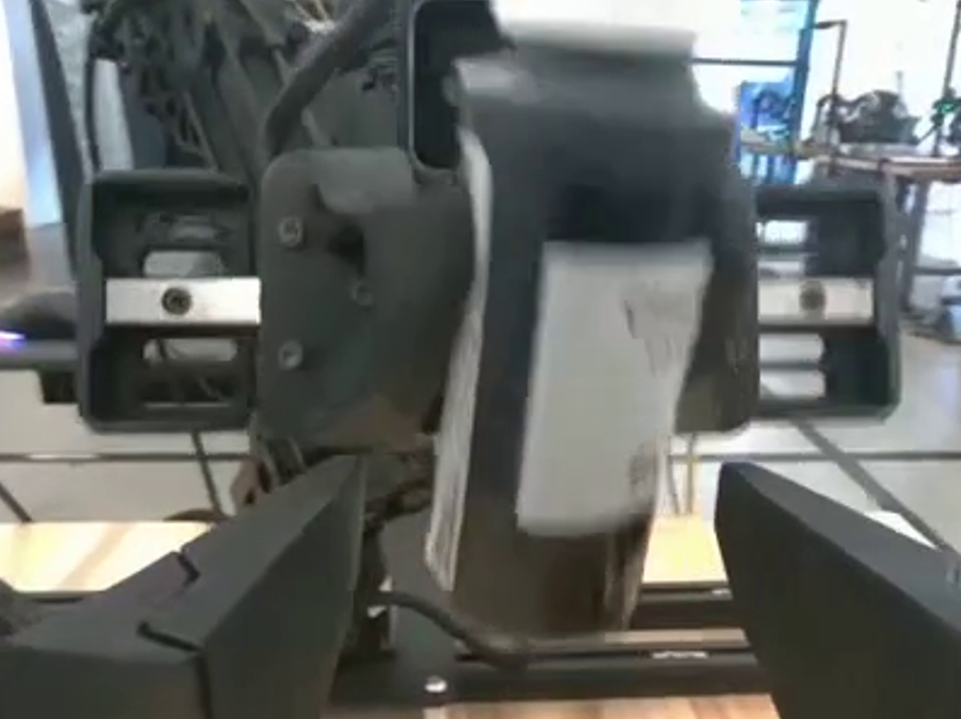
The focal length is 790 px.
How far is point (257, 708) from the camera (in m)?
0.070
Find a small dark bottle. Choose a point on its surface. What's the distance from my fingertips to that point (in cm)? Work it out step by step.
Where the fingertips would meet: at (560, 487), depth: about 10.9 cm
Small dark bottle: at (594, 139), depth: about 9.0 cm
Forward = object depth - fingertip depth = 9.0 - 10.9 = -1.9 cm
Right of the fingertips: about 0.2 cm
Down from the fingertips: about -4.3 cm
Total distance = sqrt(forward^2 + right^2 + down^2) = sqrt((-1.9)^2 + 0.2^2 + (-4.3)^2) = 4.7 cm
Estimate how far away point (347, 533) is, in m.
0.096
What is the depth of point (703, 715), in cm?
39.5
